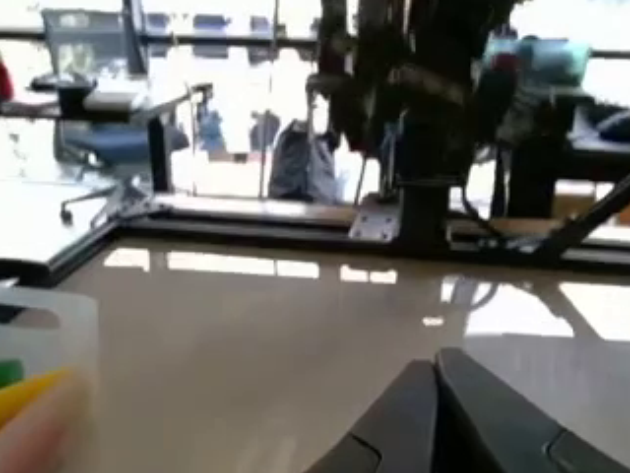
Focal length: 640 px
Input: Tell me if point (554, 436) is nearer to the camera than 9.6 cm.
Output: Yes.
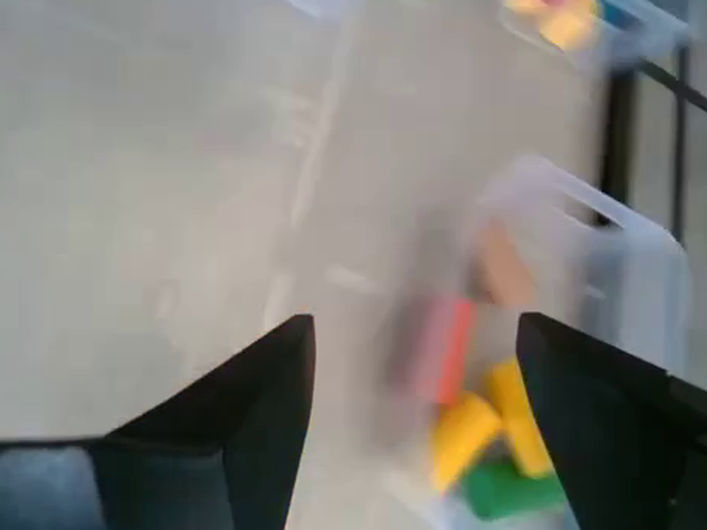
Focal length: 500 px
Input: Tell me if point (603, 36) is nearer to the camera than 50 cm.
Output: Yes.
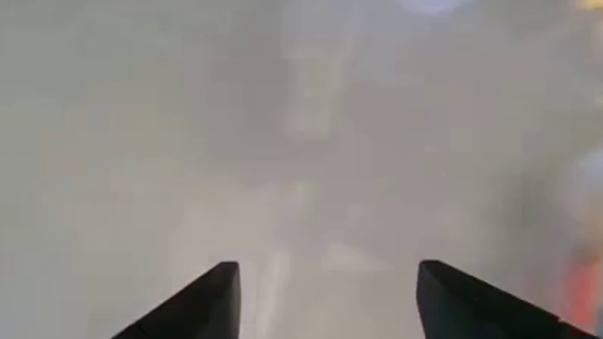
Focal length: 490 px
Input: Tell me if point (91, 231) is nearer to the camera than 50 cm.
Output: Yes.
